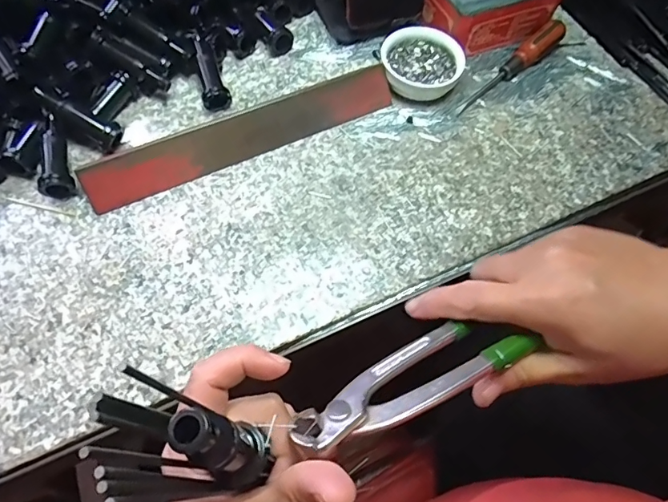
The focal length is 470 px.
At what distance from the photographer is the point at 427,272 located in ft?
1.154

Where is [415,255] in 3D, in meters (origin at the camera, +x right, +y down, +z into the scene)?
(0.062, 0.003, 0.357)

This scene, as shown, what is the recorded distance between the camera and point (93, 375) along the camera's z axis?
0.304 m

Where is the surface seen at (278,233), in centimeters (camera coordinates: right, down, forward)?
(-4.2, -1.3, 35.9)

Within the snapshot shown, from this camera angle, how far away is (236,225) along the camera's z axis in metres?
0.360

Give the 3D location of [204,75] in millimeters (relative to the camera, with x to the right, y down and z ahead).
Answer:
(-109, -148, 399)

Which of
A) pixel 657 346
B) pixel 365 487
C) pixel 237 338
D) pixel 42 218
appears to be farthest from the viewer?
pixel 365 487

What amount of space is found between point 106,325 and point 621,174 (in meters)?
0.425

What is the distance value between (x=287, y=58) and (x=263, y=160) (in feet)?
0.400

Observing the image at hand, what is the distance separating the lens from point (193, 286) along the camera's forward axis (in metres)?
0.336

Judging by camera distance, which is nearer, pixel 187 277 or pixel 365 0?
pixel 187 277

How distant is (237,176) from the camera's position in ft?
1.250

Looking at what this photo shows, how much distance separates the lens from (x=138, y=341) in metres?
0.316

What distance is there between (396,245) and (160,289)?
6.90 inches

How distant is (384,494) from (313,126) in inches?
17.08

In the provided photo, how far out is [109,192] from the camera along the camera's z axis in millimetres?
351

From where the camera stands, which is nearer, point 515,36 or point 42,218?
point 42,218

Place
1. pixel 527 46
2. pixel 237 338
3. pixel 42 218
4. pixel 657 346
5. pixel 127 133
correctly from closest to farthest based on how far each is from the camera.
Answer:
pixel 657 346 → pixel 237 338 → pixel 42 218 → pixel 127 133 → pixel 527 46

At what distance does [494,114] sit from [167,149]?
28.5 cm

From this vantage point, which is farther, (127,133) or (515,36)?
(515,36)

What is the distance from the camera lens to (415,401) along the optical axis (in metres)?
0.231

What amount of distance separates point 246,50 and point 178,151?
0.141 m

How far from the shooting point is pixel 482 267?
276 millimetres
